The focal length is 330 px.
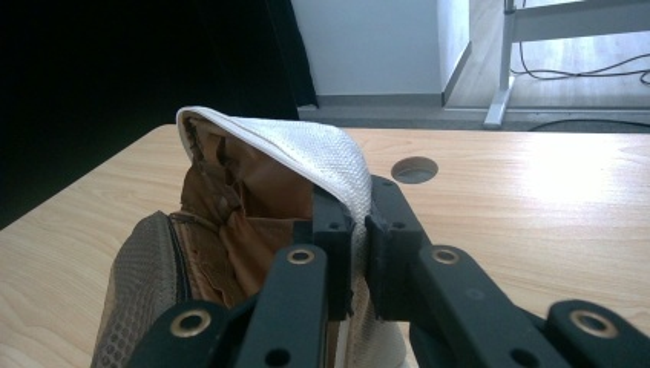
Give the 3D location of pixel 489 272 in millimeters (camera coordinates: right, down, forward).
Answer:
(122, 65, 244)

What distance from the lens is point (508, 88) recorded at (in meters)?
1.542

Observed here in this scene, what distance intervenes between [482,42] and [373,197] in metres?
2.497

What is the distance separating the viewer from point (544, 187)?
0.969ft

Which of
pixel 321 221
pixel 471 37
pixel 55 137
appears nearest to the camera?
pixel 321 221

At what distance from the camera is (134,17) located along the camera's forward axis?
1116mm

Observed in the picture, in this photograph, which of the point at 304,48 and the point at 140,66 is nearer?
the point at 140,66

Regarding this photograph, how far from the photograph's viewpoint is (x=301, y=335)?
50 millimetres

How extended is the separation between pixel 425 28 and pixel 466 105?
407 mm

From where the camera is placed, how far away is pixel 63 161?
0.948m

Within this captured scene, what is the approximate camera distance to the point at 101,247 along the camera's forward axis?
1.287 feet

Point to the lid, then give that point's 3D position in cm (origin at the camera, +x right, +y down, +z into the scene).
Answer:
(307, 157), at (-0.5, -0.7, 9.4)

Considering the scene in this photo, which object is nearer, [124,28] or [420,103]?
[124,28]

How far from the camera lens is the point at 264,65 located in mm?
1398

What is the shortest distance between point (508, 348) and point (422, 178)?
311mm

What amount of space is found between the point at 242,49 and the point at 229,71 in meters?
0.128

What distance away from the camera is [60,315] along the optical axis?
12.61 inches

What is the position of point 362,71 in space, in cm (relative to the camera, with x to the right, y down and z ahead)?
(20.3, -59.5, 176.6)
